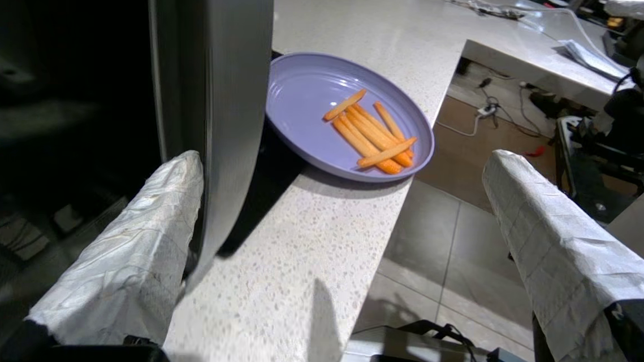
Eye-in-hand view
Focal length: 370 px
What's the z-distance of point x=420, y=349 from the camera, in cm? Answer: 85.9
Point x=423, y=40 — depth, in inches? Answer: 26.5
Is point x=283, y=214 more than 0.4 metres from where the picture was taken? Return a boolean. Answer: false
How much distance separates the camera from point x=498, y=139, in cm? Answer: 211.5
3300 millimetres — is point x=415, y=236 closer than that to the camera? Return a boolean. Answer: true
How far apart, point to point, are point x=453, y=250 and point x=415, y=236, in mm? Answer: 153
